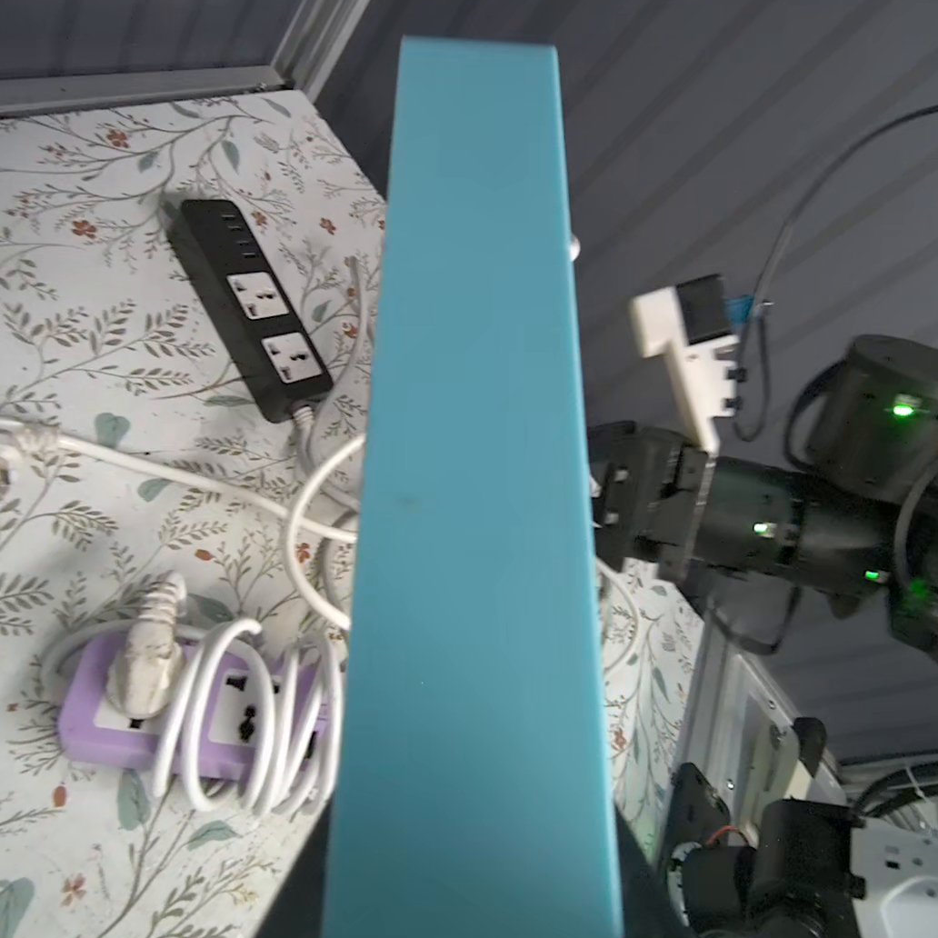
A robot ignoring depth compares the image sizes of the black power strip at (250, 309) and the purple power strip at (98, 737). Would it overestimate or underestimate the true size of the black power strip at (250, 309) relative to the purple power strip at (98, 737)?
Underestimate.

If you extend the line from the purple power strip at (98, 737) through the black power strip at (250, 309) beyond the black power strip at (250, 309), does it keep heading right or left horizontally?
Right.

Would a gripper starting at the right edge of the image have more or less risk of hitting the purple power strip at (98, 737) than one at the left edge?
Less.

To move the black power strip at (250, 309) away from the middle of the image, do I slide it left or right?
Left.

Trimming the picture strip by strip from its bottom, does the black power strip at (250, 309) survive longer than the purple power strip at (98, 737)?
Yes.

At a constant speed, which of the black power strip at (250, 309) or the purple power strip at (98, 737) would the camera reach later if heading straight for it?
The black power strip.

